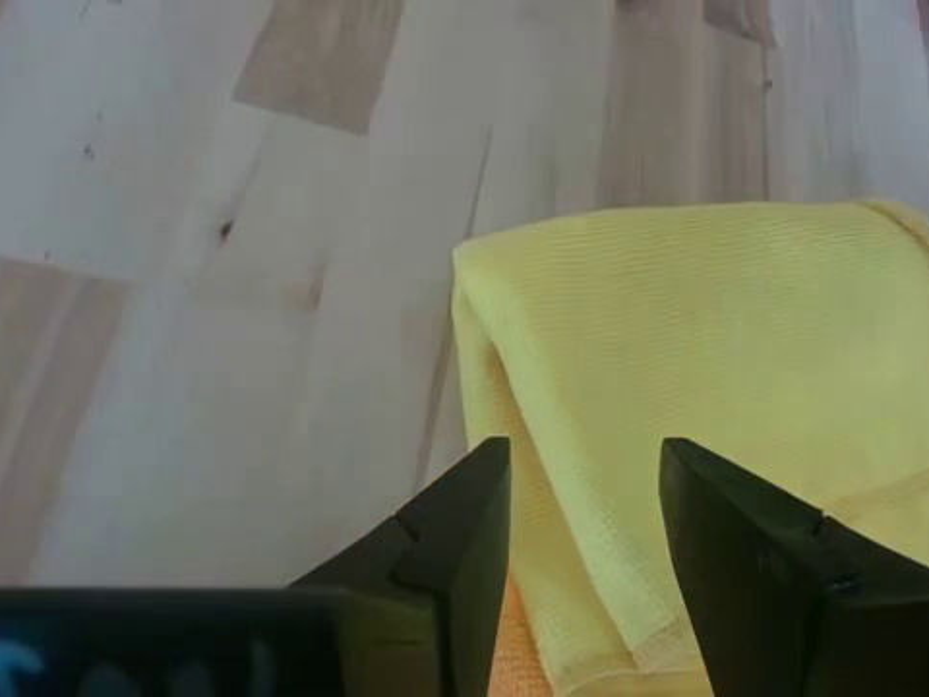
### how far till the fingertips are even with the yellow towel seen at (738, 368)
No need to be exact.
99 mm

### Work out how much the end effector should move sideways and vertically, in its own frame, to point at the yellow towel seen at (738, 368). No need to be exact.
60 mm to the right, then 23 mm down

